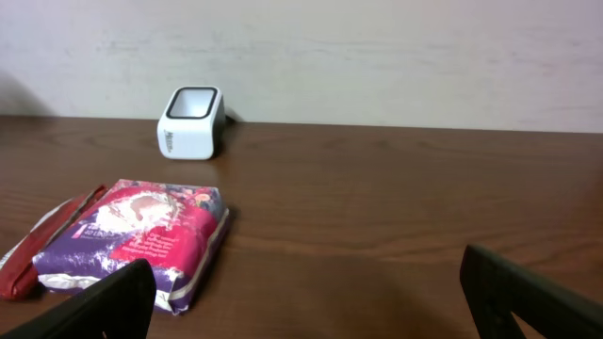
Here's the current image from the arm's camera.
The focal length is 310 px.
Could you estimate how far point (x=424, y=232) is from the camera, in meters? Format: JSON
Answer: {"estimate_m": 0.348}
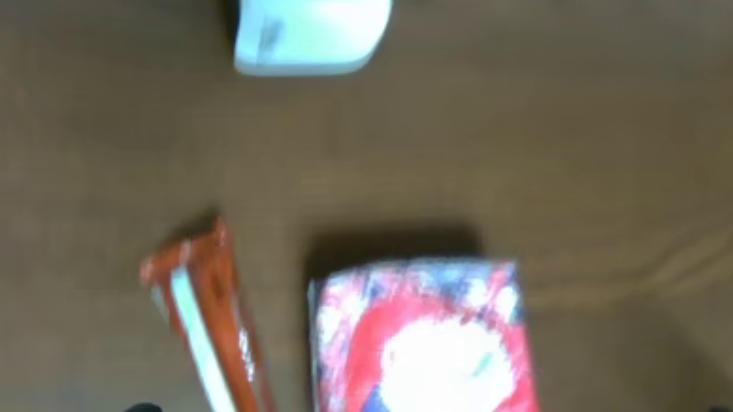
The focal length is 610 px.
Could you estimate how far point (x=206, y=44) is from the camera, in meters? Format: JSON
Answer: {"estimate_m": 0.385}
